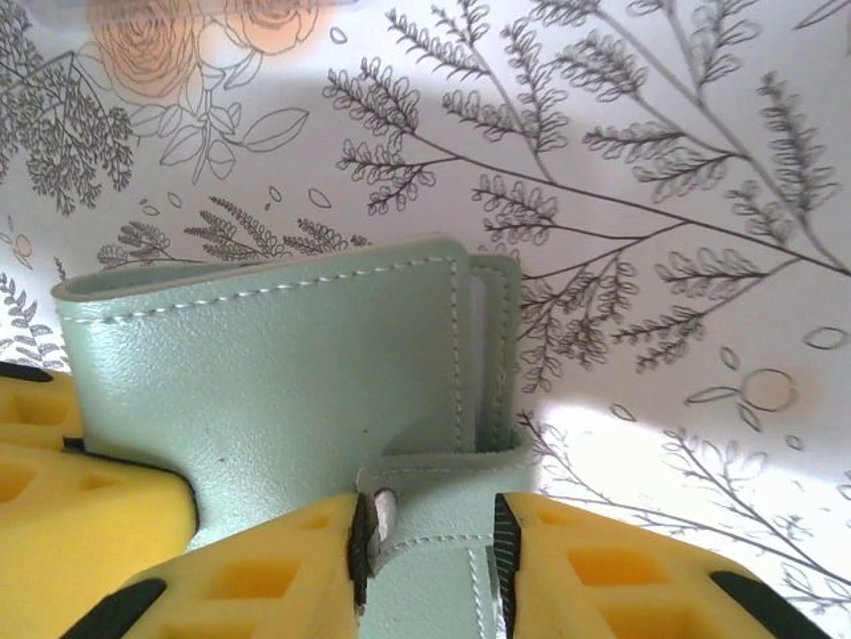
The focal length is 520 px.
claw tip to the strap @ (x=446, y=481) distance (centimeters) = 0.7
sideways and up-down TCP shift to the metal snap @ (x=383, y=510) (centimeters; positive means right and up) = -0.9, 0.3
